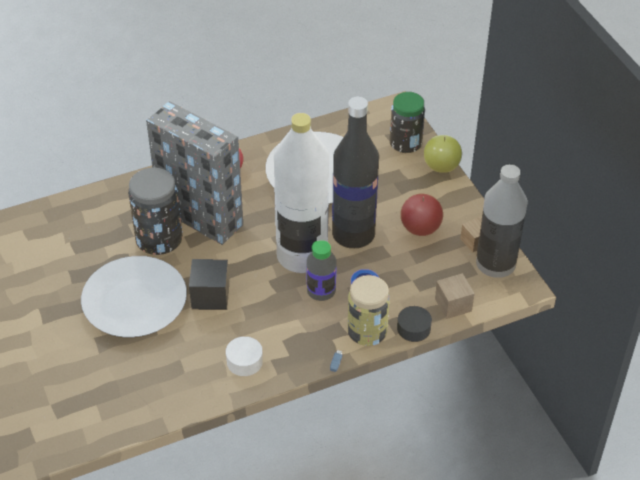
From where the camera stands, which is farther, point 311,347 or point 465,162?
point 465,162

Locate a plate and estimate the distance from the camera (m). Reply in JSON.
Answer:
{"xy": [133, 296], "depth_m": 2.138}

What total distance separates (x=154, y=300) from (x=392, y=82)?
1558 millimetres

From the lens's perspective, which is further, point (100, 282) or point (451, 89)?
point (451, 89)

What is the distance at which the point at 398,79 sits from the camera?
352.7cm

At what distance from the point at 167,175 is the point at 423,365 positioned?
96.3cm

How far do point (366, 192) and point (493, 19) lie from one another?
0.55 metres

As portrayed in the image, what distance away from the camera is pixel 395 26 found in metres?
3.68

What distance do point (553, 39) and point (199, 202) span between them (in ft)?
2.25

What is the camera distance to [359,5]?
3747 mm

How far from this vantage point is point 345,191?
2118mm

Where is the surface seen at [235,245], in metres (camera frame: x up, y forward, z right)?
(-0.010, 2.221, -0.146)

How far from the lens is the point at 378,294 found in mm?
2007

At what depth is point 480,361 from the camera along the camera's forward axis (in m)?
2.88

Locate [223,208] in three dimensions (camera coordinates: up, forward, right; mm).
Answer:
(53, 2164, -162)

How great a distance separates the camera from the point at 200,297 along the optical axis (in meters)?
2.10

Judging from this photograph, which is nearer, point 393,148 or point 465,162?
point 393,148

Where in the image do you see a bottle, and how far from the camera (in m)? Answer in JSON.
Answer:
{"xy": [502, 225], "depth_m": 2.079}

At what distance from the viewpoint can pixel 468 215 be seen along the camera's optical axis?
2.27m
